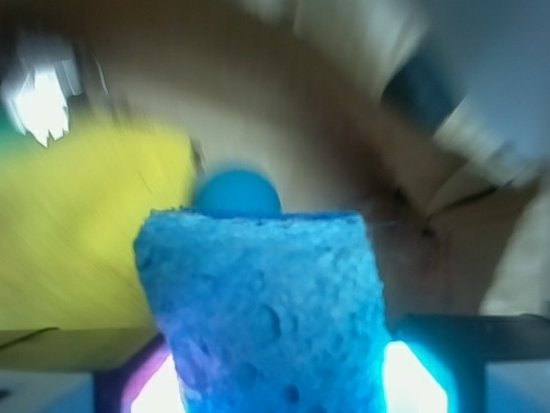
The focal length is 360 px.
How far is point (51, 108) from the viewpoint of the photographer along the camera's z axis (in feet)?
0.487

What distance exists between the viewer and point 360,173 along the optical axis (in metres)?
0.191

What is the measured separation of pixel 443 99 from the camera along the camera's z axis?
95mm

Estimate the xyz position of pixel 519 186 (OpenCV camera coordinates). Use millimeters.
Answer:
(61, -5, 88)

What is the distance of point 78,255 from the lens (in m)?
0.116

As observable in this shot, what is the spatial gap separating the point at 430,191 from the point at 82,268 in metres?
0.117

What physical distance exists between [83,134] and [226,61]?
7.0 centimetres

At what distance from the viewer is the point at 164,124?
0.567 feet

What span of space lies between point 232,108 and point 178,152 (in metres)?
0.052

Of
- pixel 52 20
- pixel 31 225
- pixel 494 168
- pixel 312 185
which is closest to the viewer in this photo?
pixel 494 168

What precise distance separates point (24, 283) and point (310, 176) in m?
0.132

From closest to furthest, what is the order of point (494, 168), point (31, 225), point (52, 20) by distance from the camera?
point (494, 168), point (31, 225), point (52, 20)

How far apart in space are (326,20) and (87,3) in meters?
0.100

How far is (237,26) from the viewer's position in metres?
0.138

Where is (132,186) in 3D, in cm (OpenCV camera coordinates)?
(-5.0, -0.7, 12.6)

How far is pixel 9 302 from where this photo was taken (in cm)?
11.0

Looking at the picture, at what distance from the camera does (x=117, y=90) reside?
0.540ft

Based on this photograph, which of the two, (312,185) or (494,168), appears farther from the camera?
(312,185)

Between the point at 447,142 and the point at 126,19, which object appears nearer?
the point at 447,142

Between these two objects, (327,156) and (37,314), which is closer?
(37,314)

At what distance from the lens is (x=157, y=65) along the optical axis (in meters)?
0.163

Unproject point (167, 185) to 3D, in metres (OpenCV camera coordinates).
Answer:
(-0.039, -0.008, 0.130)

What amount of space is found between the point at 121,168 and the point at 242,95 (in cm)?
7.3
